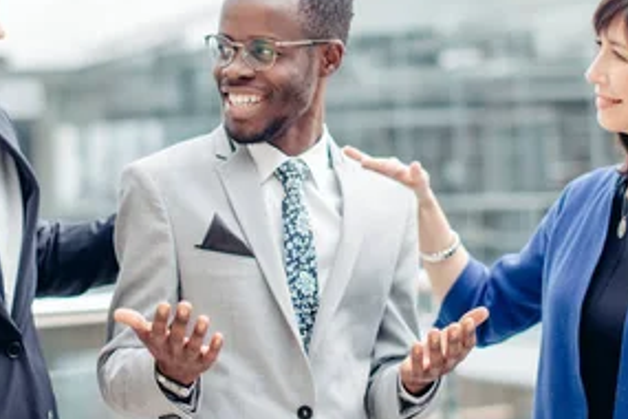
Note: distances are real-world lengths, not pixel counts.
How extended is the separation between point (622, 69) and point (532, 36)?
38.6 ft

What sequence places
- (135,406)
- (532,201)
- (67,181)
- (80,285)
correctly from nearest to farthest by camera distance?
(135,406) → (80,285) → (532,201) → (67,181)

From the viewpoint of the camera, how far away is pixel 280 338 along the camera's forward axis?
88.5 inches

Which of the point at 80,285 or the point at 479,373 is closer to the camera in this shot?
the point at 80,285

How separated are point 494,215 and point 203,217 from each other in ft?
40.4

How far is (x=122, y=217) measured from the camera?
2275 millimetres

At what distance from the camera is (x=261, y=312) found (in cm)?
225

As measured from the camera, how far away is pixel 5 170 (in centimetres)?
234

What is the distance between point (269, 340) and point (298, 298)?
0.10m

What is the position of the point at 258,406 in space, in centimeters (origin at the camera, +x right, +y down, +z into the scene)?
(-9, 32, 223)

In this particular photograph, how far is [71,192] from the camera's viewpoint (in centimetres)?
2536

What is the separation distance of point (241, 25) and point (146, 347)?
57 centimetres

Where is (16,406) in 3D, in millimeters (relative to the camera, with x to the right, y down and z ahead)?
(-471, 312, 2137)

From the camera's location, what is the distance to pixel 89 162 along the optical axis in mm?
25164

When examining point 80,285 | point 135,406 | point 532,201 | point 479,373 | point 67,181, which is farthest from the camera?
point 67,181

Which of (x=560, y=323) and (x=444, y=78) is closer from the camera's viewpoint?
(x=560, y=323)

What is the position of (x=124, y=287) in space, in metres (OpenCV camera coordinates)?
(-0.32, 0.13, 2.24)

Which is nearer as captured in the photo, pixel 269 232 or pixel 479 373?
pixel 269 232

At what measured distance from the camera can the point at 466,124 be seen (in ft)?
49.3

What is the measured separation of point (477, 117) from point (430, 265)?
40.8 ft

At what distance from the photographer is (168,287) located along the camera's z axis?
222cm

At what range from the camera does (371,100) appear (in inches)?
647

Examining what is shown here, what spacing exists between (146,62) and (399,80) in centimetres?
761
